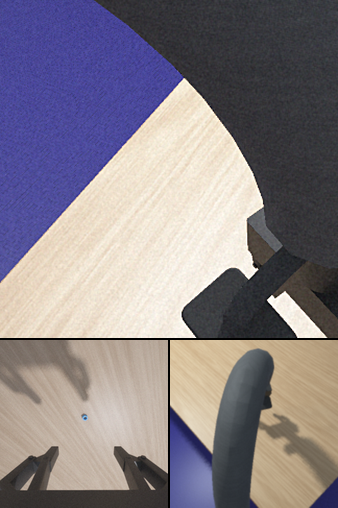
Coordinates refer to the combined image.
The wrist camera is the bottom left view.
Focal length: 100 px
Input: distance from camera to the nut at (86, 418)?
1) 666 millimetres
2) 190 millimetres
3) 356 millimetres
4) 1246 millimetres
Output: 2) 190 millimetres
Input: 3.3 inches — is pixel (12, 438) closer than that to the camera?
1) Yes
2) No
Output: 2) No
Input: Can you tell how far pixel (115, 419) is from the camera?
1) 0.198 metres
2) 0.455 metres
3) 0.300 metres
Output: 1) 0.198 metres
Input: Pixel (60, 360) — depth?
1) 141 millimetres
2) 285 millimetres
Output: 1) 141 millimetres
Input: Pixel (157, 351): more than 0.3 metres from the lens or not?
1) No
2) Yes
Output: 1) No
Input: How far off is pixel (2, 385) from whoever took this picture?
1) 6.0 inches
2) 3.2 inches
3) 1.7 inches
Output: 1) 6.0 inches
